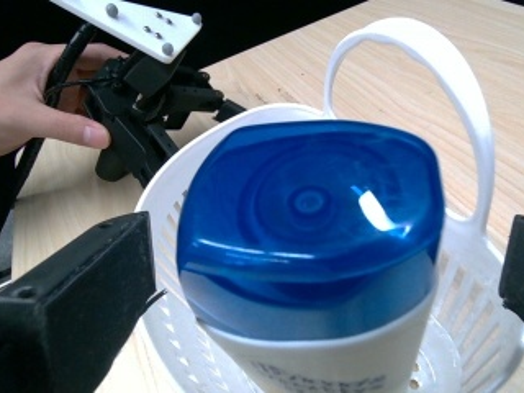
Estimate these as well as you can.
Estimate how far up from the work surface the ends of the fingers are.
122 mm
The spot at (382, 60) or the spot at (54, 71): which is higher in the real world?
the spot at (54, 71)
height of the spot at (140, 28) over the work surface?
134 mm
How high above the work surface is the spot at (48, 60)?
116 mm
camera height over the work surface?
210 mm
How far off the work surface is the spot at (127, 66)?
111 mm
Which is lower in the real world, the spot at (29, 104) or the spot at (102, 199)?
the spot at (102, 199)
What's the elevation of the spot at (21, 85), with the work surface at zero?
110 mm
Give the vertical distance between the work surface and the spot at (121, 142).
72 mm
